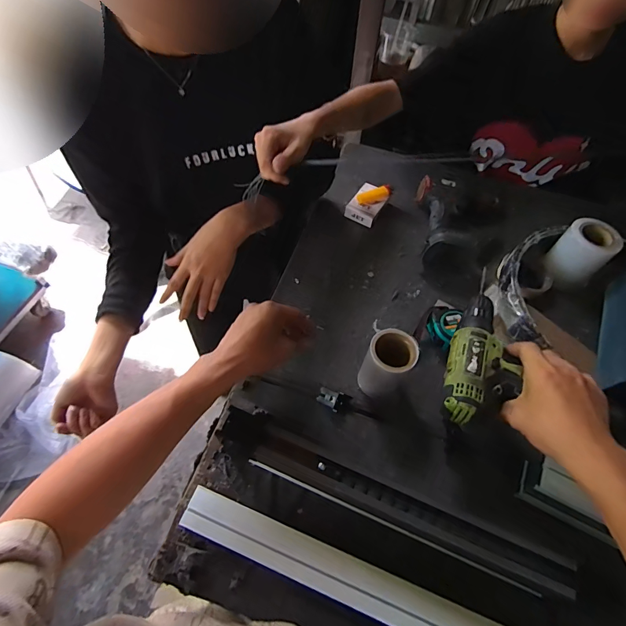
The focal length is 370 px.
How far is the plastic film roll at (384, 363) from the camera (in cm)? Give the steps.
Edge pixels: (401, 330), (374, 398)
Real size: about 10.0 cm
Apparent size = sqrt((401 - 374)^2 + (398 - 330)^2) = 73 px
Distance = focal length * real size / apparent size = 370 * 10.0 / 73 = 50.7 cm
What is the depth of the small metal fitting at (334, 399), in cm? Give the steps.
Edge pixels: (316, 396), (350, 406)
Real size: about 4.8 cm
Apparent size = sqrt((350 - 316)^2 + (406 - 396)^2) = 35 px
Distance = focal length * real size / apparent size = 370 * 4.8 / 35 = 50.7 cm
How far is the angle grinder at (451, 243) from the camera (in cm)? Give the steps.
Edge pixels: (446, 186), (456, 299)
Real size: about 20.6 cm
Apparent size = sqrt((456 - 446)^2 + (299 - 186)^2) = 113 px
Distance = focal length * real size / apparent size = 370 * 20.6 / 113 = 67.5 cm
